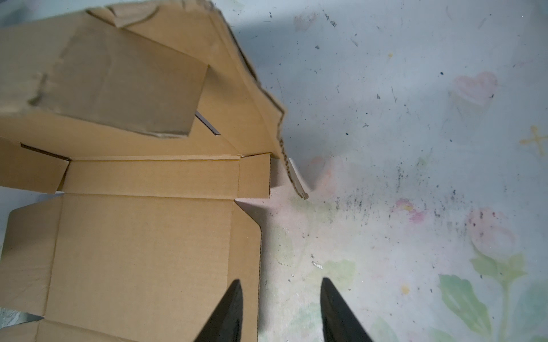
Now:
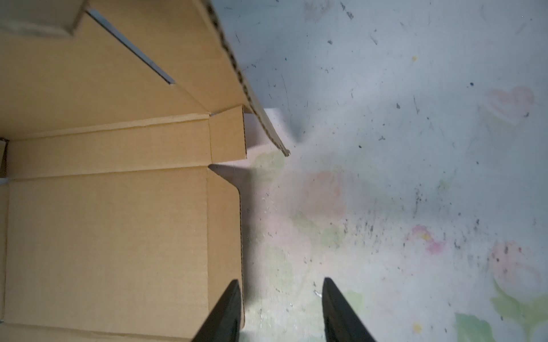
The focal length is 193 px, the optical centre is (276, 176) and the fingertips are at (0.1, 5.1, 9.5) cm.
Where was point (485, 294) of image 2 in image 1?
[464, 255]
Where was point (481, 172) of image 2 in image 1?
[455, 149]
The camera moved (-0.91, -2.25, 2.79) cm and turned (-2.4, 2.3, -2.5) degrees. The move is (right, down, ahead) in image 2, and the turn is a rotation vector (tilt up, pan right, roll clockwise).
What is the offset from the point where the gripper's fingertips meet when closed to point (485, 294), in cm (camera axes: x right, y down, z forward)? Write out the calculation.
Same point in image 1: (464, 255)
Lens distortion: small
With the camera's turn undone = (464, 255) rotated by (2.4, -2.3, 2.5) degrees = (443, 251)
Shift in y = 251 - 294 = -43 px
Pixels from centre = 251 - 176 = 75 px
Depth = (focal length · move down - pixels from centre · move ahead) / shift = (193 · (-2.25) - 75 · 2.79) / (-43) = (-434.25 - 209.25) / (-43) = -643.5 / (-43) = 15.0 cm
Right of the camera ≈ 16.3 cm
Down from the camera ≈ 8.6 cm
Offset = (right, down, depth) - fingertips = (16.3, 8.6, 15.0) - (0.1, 5.1, 9.5) = (16.2, 3.5, 5.5) cm
Would closing now pinch that exact spot? no
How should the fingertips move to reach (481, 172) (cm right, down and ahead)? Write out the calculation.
Same point in image 1: (455, 149)
Lens distortion: small
With the camera's turn undone = (455, 149) rotated by (2.4, -2.3, 2.5) degrees = (443, 149)
Shift in x = 443 - 481 = -38 px
Pixels from centre = 443 - 276 = 167 px
Depth = (focal length · move right - pixels from centre · move ahead) / shift = (193 · (-0.91) - 167 · 2.79) / (-38) = (-175.63 - 465.93) / (-38) = -641.56 / (-38) = 16.9 cm
Right of the camera = (x - centre x) · depth / focal length = (481 - 276) · 16.9 / 193 = 18.0 cm
Down from the camera = (y - centre y) · depth / focal length = (172 - 176) · 16.9 / 193 = -0.4 cm
Offset = (right, down, depth) - fingertips = (18.0, -0.4, 16.9) - (0.1, 5.1, 9.5) = (17.9, -5.5, 7.4) cm
Would closing now pinch that exact spot? no
